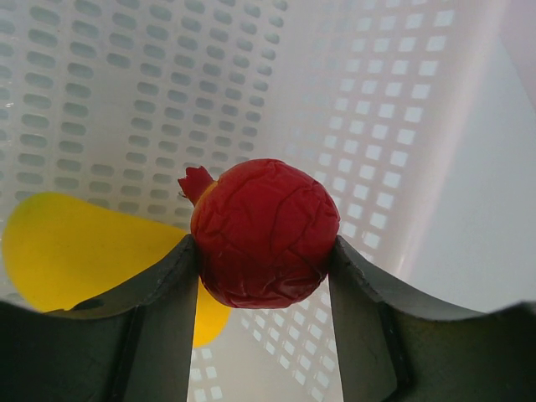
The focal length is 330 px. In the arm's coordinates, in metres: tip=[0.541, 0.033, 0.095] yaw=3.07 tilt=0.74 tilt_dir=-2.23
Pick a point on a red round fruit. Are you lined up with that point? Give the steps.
Red round fruit: pixel (264, 234)
Where the gripper would land if lowered straight down: (261, 239)
Gap right in the picture ≈ -0.011 m
Gap up in the picture ≈ 0.013 m
Picture right, in the arm's axes = (cos(yaw), sin(yaw)) = (cos(3.07), sin(3.07)) = (-0.997, 0.072)
Picture up, in the arm's axes = (-sin(yaw), cos(yaw)) = (-0.072, -0.997)
Move = gap right · picture right + gap up · picture up = -0.011 · (-0.997, 0.072) + 0.013 · (-0.072, -0.997) = (0.010, -0.014) m
Goal = tip + move = (0.541, 0.033) + (0.010, -0.014) = (0.551, 0.019) m
Length of the move = √(0.010² + (-0.014)²) = 0.017 m
Lined up (within 0.02 m)? 0.017 < 0.02, so yes
